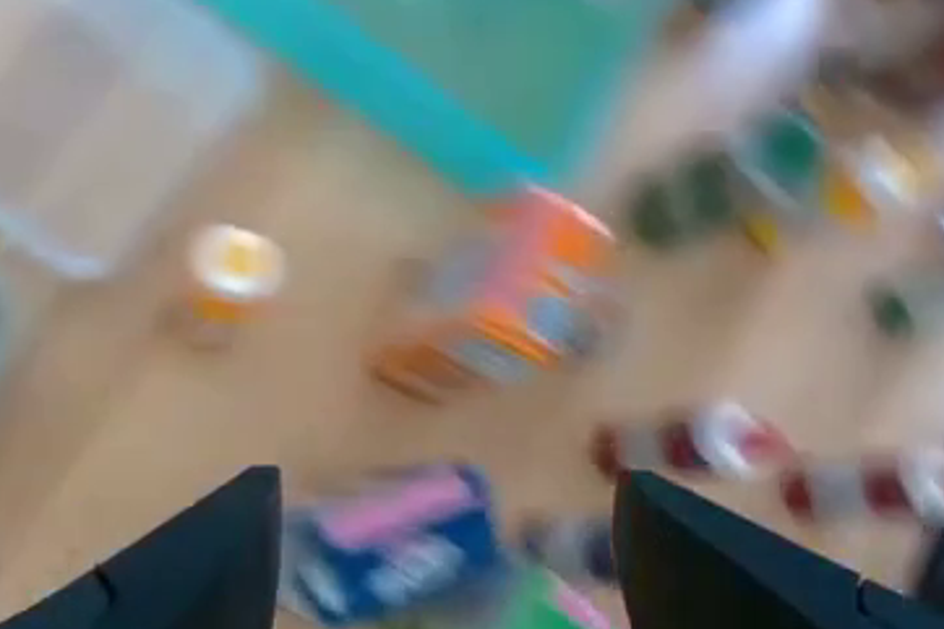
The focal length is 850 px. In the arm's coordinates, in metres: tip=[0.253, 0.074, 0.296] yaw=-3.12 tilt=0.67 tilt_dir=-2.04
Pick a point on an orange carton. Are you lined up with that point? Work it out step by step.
Orange carton: at (507, 319)
Spot straight below the gripper: (162, 542)
Offset right in the picture ≈ 0.112 m
Offset up in the picture ≈ 0.083 m
Picture right, in the arm's axes = (cos(yaw), sin(yaw)) = (cos(-3.12), sin(-3.12)) = (-1.000, -0.022)
Picture up, in the arm's axes = (-sin(yaw), cos(yaw)) = (0.022, -1.000)
Move = offset right × picture right + offset up × picture up = 0.112 × (-1.000, -0.022) + 0.083 × (0.022, -1.000) = (-0.110, -0.085) m
Target = tip + move = (0.253, 0.074) + (-0.110, -0.085) = (0.143, -0.011) m
Distance to move = √((-0.110)² + (-0.085)²) = 0.139 m
Lined up (within 0.02 m)? 0.139 ≥ 0.02, so no
